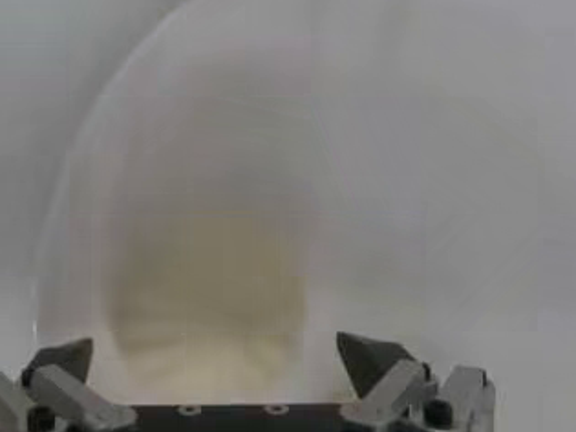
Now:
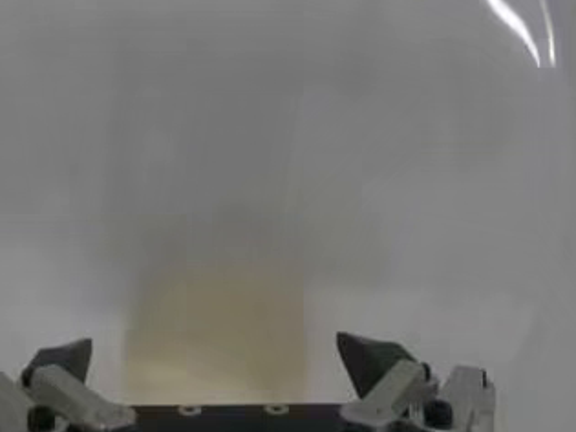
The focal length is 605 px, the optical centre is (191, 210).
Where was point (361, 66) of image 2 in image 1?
[523, 214]
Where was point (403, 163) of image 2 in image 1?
[557, 304]
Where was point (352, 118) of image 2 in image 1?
[512, 261]
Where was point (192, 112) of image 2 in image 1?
[369, 256]
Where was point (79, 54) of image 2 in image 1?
[274, 204]
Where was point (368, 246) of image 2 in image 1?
[521, 380]
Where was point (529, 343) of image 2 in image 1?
out of view
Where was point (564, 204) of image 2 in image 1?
out of view
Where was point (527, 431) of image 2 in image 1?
out of view
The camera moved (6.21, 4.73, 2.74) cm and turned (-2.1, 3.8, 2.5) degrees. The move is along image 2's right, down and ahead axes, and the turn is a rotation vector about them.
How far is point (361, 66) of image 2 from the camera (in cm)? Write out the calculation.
In image 1: (523, 214)
Lens distortion: small
Corrected for the turn = (523, 214) rotated by (2.1, -3.8, -2.5) degrees = (472, 179)
Shift in y = 179 - 66 = 113 px
Pixels from centre = 179 - 210 = -31 px
Depth = (focal length · move down - pixels from centre · move ahead) / shift = (605 · 4.73 - (-31) · 2.74) / 113 = (2861.65 - (-84.94)) / 113 = 2946.59 / 113 = 26.1 cm
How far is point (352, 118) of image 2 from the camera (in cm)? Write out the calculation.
In image 1: (512, 261)
Lens distortion: small
Corrected for the turn = (512, 261) rotated by (2.1, -3.8, -2.5) degrees = (463, 225)
Shift in x = 463 - 352 = 111 px
Pixels from centre = 463 - 191 = 272 px
Depth = (focal length · move right - pixels from centre · move ahead) / shift = (605 · 6.21 - 272 · 2.74) / 111 = (3757.05 - 745.28) / 111 = 3011.77 / 111 = 27.1 cm
